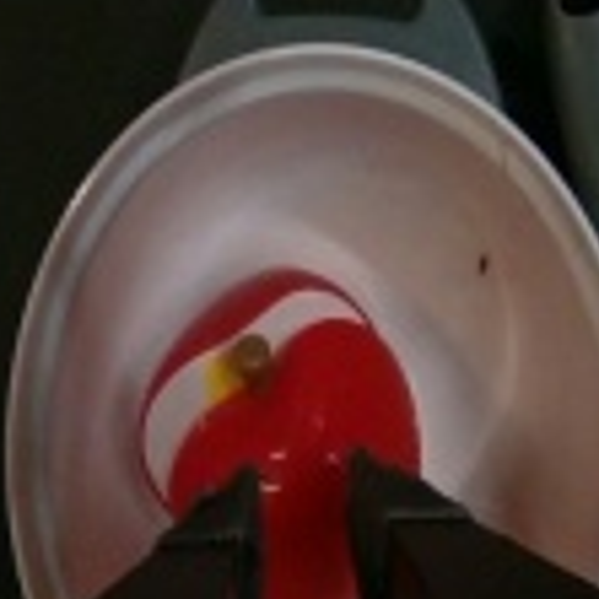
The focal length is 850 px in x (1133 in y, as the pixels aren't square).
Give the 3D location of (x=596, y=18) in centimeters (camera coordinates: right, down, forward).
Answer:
(5.3, -3.7, 15.9)

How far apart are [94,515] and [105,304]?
32 mm

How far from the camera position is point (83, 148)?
0.685 feet

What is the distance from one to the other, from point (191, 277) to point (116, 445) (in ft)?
0.098

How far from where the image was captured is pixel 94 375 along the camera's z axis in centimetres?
16.5

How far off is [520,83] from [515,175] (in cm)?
5.3

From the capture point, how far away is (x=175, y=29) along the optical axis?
20.6cm

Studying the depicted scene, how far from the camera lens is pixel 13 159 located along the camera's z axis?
0.211m

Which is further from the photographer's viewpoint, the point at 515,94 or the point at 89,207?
the point at 515,94

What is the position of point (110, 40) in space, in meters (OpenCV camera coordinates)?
(-0.046, -0.047, 0.208)

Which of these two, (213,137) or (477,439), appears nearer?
(213,137)

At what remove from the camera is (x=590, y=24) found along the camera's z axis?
0.159 m

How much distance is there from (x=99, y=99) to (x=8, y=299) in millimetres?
44

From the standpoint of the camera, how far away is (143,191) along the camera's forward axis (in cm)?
15.3

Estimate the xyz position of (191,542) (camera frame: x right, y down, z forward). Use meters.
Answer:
(-0.014, 0.024, 0.111)

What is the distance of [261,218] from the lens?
0.576ft

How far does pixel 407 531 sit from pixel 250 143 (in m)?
0.070

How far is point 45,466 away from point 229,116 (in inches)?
2.32

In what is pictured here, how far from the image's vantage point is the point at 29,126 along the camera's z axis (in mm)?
210

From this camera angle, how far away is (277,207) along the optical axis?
0.576 feet

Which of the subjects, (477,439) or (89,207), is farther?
(477,439)
